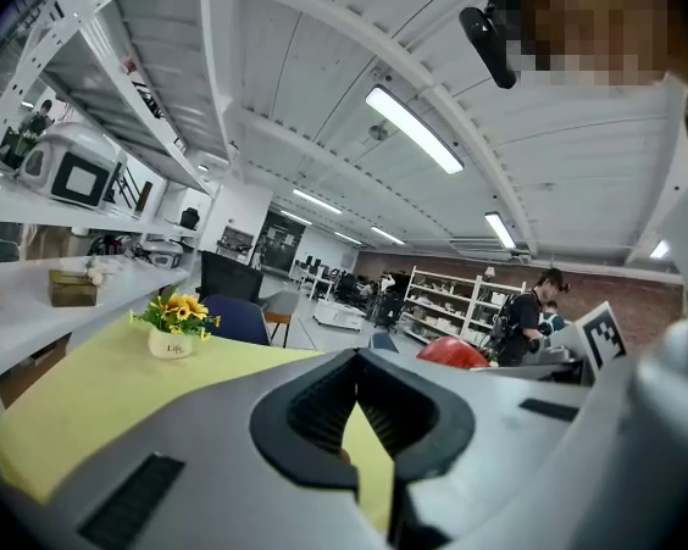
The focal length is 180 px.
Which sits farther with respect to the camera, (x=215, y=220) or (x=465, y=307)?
(x=215, y=220)

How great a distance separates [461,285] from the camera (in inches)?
156.02

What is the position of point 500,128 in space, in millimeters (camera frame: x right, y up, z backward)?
(1506, 1373, -1101)

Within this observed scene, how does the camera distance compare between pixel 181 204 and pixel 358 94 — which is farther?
pixel 181 204

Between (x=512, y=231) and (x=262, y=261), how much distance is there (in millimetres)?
5950

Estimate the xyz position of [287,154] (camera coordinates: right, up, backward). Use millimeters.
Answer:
(-1101, 2281, -3006)

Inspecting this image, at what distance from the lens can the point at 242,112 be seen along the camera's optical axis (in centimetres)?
193.0

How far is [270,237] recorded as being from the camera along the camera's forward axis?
488.4 cm

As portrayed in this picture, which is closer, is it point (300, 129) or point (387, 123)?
point (387, 123)

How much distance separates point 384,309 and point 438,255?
2.034m

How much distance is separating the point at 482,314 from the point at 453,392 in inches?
179.75

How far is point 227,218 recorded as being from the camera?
452.1 centimetres

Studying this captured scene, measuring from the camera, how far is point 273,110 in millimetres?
1893

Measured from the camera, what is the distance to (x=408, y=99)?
49.45 inches

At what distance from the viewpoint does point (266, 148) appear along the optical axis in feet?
9.681

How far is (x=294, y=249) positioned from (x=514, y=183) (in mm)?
5069

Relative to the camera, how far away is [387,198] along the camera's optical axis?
3.203 metres

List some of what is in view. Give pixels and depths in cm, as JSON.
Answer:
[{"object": "apple", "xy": [453, 353], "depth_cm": 13.8}]
